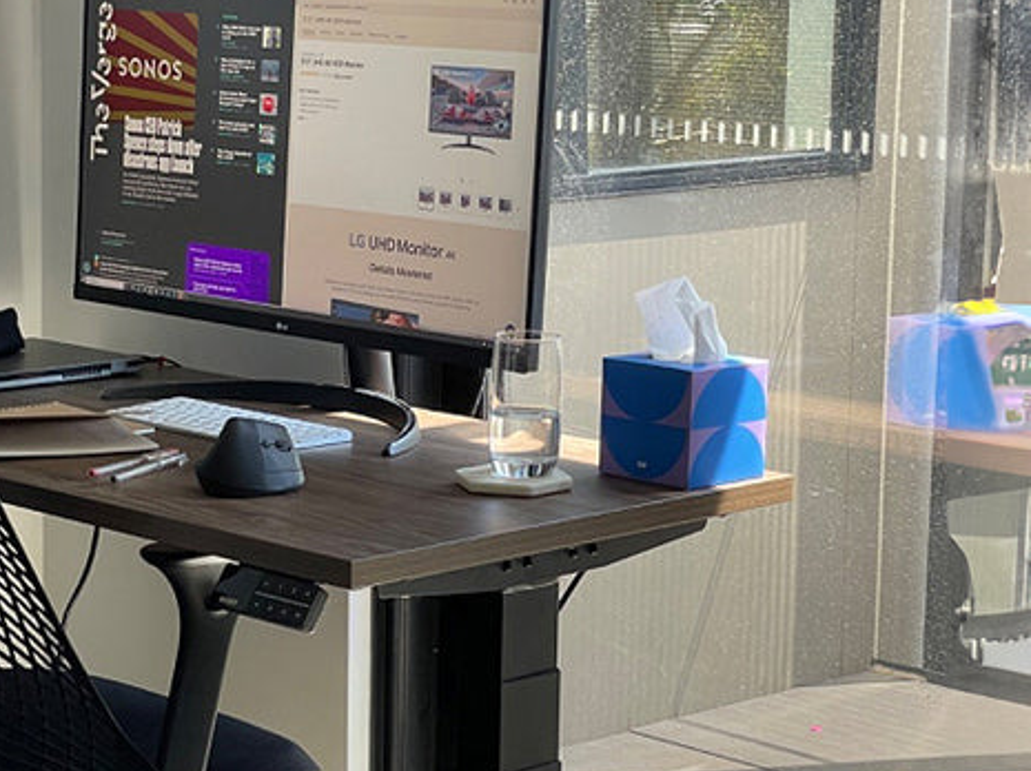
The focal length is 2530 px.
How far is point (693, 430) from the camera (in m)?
2.35
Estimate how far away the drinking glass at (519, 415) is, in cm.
235.4
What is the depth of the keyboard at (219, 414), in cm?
264.6
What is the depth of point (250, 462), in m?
2.34
